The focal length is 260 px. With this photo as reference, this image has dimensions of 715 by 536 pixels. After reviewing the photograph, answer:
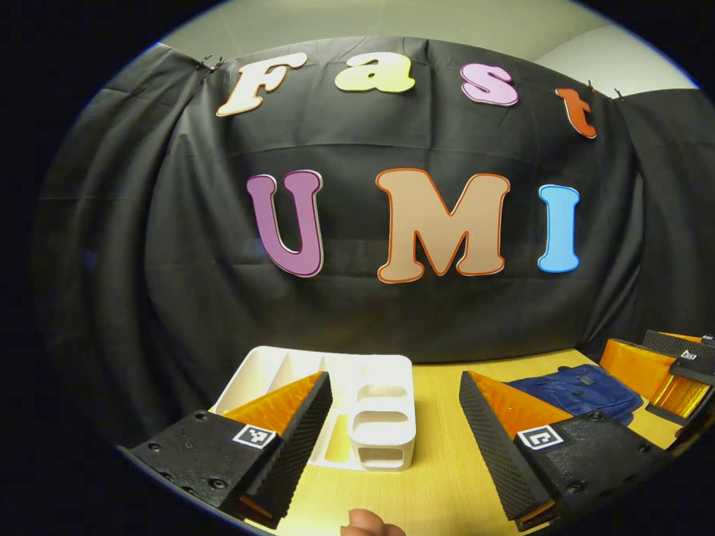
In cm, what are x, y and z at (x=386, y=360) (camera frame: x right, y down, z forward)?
(5.3, 21.1, 47.0)

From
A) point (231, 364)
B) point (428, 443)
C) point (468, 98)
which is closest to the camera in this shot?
point (428, 443)

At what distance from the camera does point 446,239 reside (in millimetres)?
594

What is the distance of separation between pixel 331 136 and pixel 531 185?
58.4 centimetres

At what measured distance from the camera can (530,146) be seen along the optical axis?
537 millimetres

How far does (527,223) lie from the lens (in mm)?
580

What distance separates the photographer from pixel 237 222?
0.647 metres

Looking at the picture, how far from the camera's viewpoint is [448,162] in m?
0.570

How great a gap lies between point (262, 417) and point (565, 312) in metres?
0.883

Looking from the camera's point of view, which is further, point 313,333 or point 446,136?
point 313,333

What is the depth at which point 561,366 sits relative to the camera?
1.804ft

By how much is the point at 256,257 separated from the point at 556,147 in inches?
39.56

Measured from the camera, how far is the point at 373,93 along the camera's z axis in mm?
562

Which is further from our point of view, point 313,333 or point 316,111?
point 313,333

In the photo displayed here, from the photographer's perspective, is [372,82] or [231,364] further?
[231,364]

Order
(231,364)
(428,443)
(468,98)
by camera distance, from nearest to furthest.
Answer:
1. (428,443)
2. (468,98)
3. (231,364)

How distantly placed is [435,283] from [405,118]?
526 mm

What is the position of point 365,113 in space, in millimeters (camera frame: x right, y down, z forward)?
(1, -482, 573)

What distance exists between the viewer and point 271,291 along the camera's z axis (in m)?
0.702

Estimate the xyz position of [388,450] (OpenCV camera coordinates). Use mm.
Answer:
(33, 332, 300)

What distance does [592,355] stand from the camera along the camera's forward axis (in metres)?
0.599

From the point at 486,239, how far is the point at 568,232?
12.16 inches

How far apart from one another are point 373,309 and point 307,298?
0.619 feet
